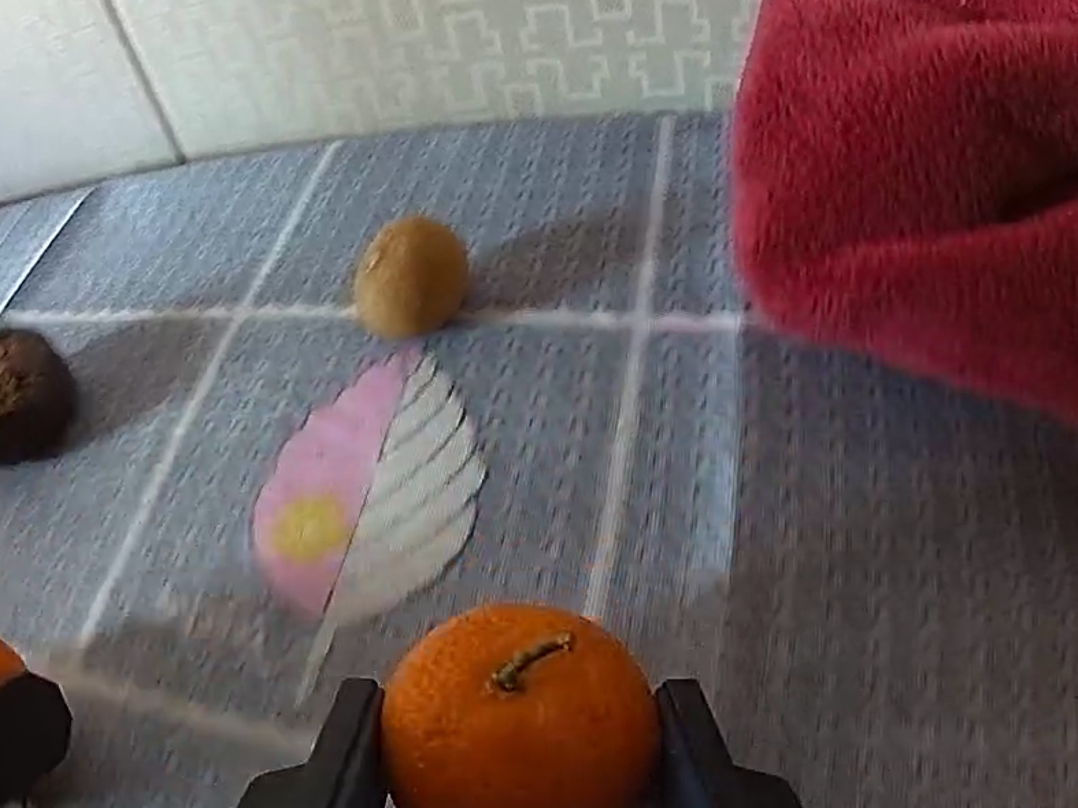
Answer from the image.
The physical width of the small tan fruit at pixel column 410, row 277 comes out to 2.5 cm.
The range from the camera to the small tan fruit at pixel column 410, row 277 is 17.7 cm.
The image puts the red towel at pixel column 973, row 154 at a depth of 12.1 cm.
